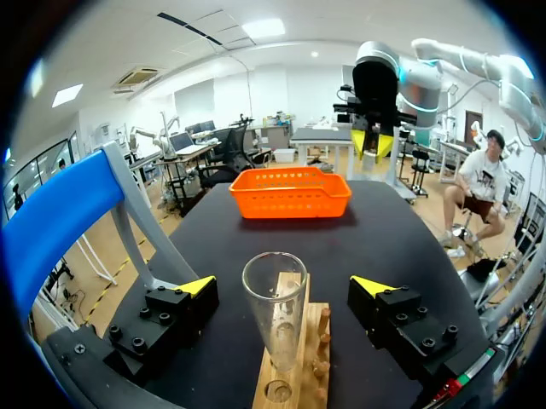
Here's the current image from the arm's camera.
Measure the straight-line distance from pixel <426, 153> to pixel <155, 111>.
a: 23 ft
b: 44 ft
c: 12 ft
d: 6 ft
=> a
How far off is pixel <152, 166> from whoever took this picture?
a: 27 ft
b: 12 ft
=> b
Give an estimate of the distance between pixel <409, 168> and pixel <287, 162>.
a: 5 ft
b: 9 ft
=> b
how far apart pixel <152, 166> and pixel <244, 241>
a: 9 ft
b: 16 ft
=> b
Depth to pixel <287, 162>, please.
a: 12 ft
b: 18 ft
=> a
